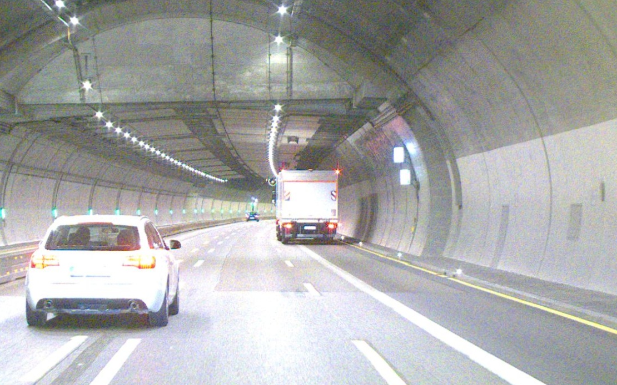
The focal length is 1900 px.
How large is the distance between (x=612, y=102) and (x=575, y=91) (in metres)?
2.88

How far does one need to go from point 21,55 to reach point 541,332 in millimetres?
37826

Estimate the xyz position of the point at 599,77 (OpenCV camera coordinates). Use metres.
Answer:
(5.13, -2.01, 33.88)

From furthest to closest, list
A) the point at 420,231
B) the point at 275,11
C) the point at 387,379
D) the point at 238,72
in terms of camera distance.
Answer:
the point at 420,231 → the point at 238,72 → the point at 275,11 → the point at 387,379

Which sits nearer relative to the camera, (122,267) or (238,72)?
(122,267)

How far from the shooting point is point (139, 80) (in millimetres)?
64895

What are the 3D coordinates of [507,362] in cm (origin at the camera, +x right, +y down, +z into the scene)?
(201, 171, 1929)

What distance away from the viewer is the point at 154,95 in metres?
65.7

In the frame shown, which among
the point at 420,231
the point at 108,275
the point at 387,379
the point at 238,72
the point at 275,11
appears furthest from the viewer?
the point at 420,231

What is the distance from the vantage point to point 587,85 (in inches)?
1382

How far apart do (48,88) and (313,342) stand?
147ft

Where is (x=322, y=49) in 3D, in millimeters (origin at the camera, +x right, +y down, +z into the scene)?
(463, -4737, 63509)

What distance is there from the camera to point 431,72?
5377 cm

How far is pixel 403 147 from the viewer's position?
243 feet

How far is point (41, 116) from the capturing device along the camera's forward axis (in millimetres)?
69811

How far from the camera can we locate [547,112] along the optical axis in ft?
133

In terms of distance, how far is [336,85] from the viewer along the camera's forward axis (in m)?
65.5

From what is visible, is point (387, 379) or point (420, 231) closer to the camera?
point (387, 379)

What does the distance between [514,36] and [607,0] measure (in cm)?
914

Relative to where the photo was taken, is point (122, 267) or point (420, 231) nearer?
point (122, 267)

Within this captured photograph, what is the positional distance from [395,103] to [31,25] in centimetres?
1410

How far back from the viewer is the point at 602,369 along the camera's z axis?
18356mm

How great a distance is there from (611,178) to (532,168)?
32.4ft
